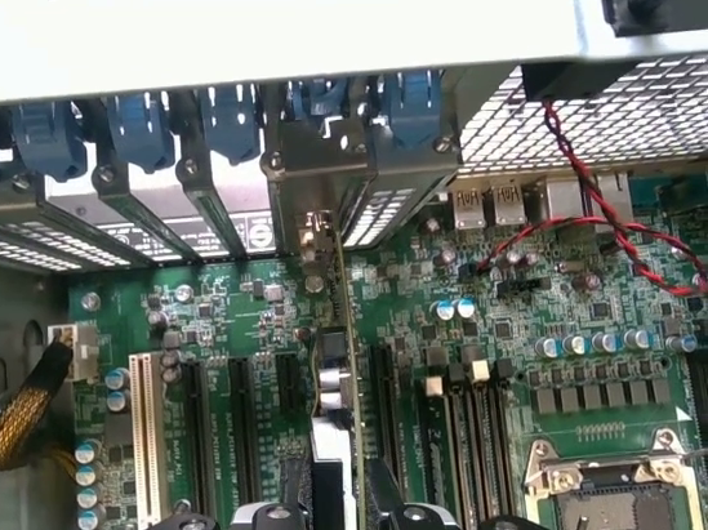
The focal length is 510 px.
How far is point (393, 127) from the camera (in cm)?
11.4
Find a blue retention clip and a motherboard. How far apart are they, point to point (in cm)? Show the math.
Blue retention clip: pixel (44, 127), depth ≈ 10.8 cm
Motherboard: pixel (531, 390), depth ≈ 22.5 cm
Gap across the image ≈ 17.9 cm
Depth gap = 22.5 - 10.8 = 11.7 cm
Total distance = √(gap across the image² + depth gap²) = √(17.9² + 11.7²) = 21.4 cm
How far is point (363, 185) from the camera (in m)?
0.131
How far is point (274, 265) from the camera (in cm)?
23.0
